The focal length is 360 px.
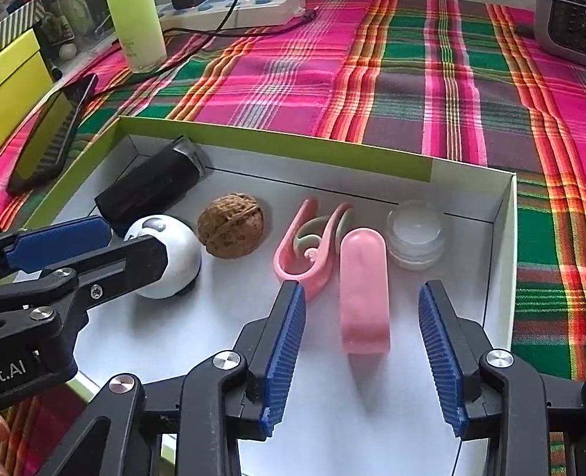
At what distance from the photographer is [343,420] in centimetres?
12.3

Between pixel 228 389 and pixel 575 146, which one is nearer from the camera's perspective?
pixel 228 389

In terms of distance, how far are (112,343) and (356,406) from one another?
0.388 ft

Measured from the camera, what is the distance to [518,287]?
0.137m

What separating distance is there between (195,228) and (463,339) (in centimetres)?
14.8

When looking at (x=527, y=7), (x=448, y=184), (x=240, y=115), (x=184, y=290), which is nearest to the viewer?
(x=448, y=184)

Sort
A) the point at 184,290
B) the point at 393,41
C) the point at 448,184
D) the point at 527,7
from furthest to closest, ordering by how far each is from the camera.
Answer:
the point at 527,7 > the point at 393,41 > the point at 184,290 > the point at 448,184

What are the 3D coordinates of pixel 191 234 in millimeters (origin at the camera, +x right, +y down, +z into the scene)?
(-51, -1, 178)

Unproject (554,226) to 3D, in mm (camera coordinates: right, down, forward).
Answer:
(132, -3, 149)

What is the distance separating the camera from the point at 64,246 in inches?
6.01

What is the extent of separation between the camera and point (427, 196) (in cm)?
16.1

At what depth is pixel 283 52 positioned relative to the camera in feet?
0.981

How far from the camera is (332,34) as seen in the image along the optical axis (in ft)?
1.019

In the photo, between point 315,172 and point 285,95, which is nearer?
point 315,172

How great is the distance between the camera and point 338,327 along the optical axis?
0.145 metres

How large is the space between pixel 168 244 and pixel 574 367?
0.189m

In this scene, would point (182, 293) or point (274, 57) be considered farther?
point (274, 57)

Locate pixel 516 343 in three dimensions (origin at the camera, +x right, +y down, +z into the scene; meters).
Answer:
(0.089, 0.046, 0.124)

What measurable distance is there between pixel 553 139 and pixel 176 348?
248mm

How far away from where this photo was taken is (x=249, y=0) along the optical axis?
353 millimetres

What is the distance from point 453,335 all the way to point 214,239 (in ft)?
0.358

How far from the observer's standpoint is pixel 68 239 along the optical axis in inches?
6.06
